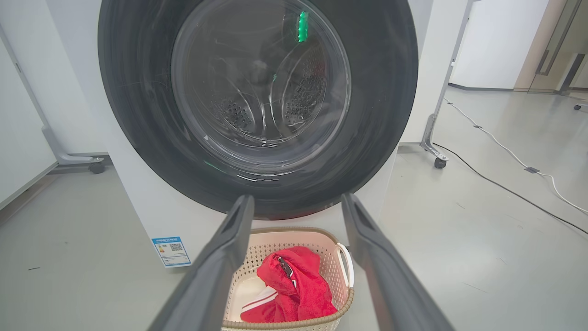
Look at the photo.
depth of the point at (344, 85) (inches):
15.3
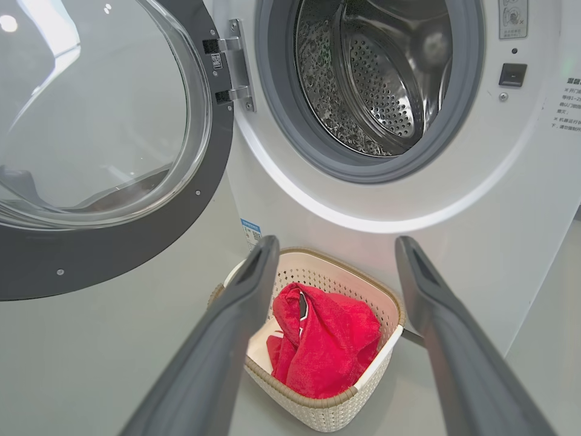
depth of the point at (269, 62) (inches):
17.5
